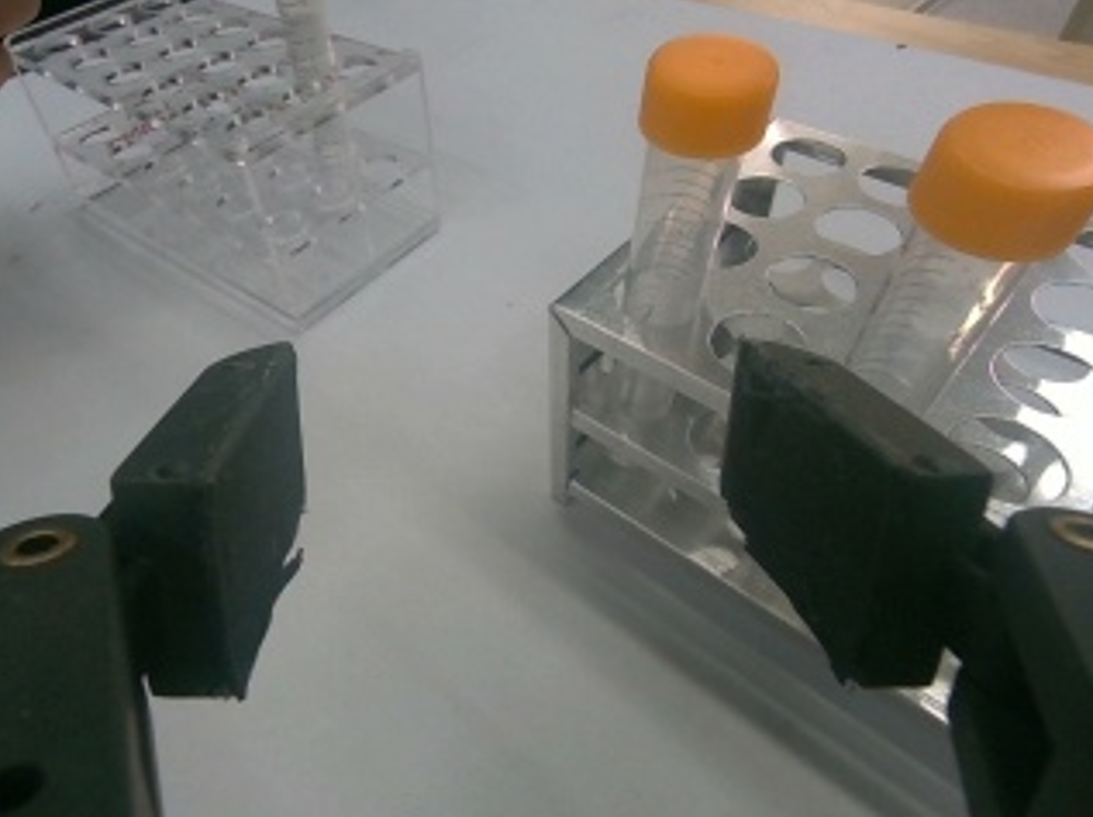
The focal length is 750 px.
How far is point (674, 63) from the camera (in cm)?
11.9
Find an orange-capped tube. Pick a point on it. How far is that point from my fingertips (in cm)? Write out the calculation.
Where the fingertips would meet: pixel (520, 460), depth ≈ 11.2 cm
Orange-capped tube: pixel (1011, 184), depth ≈ 9.2 cm
Forward = object depth − fingertip depth = 9.2 − 11.2 = -2.0 cm
Right of the fingertips ≈ 5.9 cm
Down from the fingertips ≈ -3.6 cm
Straight-line distance = √(forward² + right² + down²) = √((-2.0)² + 5.9² + (-3.6)²) = 7.2 cm
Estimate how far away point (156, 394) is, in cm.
25.8
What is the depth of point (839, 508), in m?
0.081
